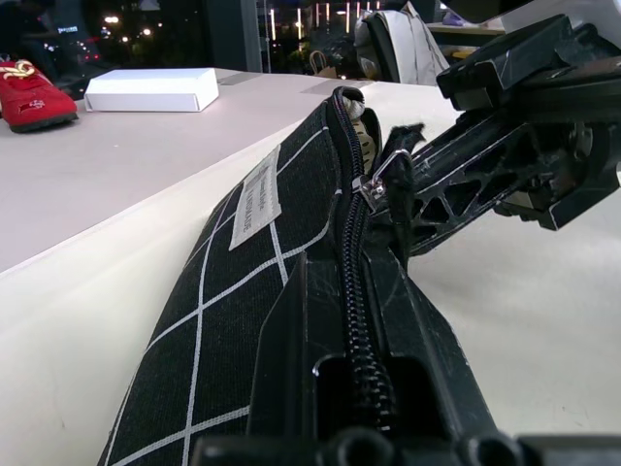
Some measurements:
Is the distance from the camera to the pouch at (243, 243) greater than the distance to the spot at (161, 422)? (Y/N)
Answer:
Y.
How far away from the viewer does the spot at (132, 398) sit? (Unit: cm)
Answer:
~13.2 centimeters.
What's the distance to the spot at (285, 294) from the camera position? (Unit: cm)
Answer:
~7.4 centimeters.
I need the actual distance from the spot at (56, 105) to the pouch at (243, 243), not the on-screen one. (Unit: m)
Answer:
~0.453 meters.
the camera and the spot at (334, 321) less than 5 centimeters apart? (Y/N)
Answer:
N.
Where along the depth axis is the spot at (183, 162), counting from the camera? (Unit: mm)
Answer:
~362 millimeters.
